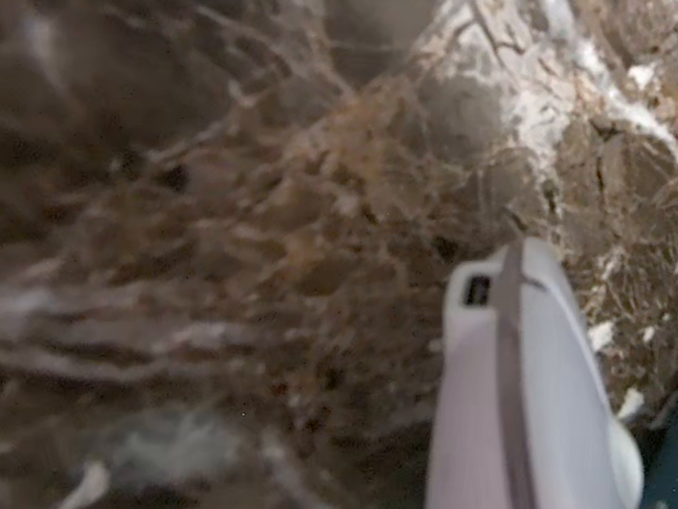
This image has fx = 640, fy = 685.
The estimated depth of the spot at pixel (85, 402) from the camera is 8.7 cm.
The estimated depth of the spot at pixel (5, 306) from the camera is 7.9 cm.
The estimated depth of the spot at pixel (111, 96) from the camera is 7.4 cm.
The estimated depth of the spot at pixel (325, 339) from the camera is 9.6 cm.
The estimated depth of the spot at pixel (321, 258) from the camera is 9.0 cm.
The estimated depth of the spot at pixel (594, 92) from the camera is 9.7 cm.
